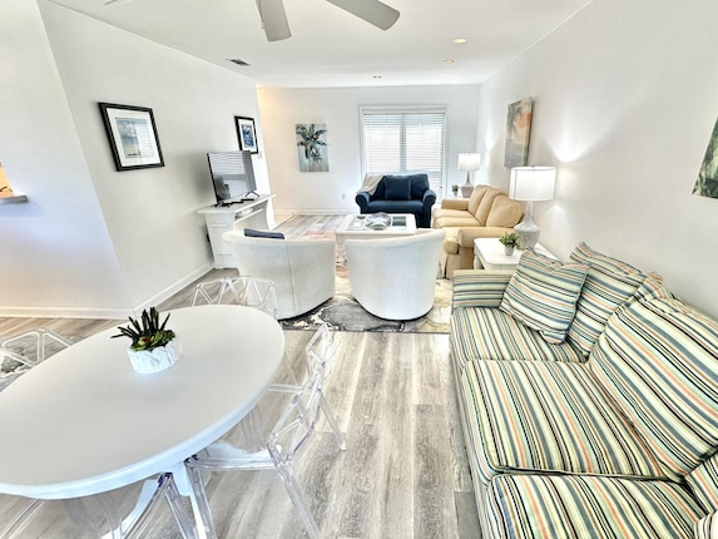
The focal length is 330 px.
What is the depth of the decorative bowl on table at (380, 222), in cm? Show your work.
Edges: (365, 221), (391, 221)
Real size ≈ 34.5 cm
Apparent size = 391 - 365 = 26 px
Depth = focal length * real size / apparent size = 330 * 34.5 / 26 = 437.9 cm
